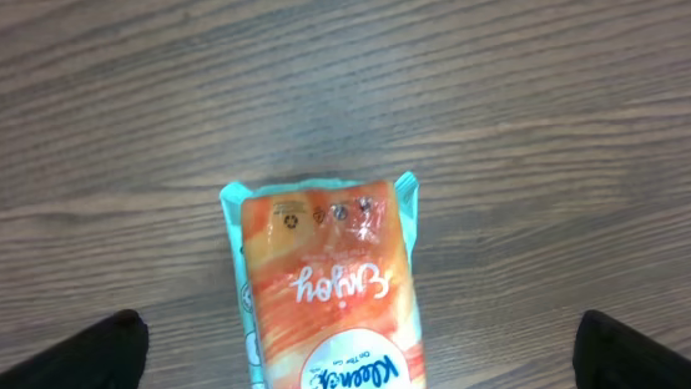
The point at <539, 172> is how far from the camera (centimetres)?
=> roughly 27.2cm
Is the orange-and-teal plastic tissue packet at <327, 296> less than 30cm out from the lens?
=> yes
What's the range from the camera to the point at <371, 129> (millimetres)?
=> roughly 262mm
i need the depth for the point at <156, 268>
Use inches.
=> roughly 10.0in
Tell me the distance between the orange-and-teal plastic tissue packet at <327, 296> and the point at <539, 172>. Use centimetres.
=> roughly 20.1cm
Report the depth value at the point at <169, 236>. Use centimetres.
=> roughly 25.4cm
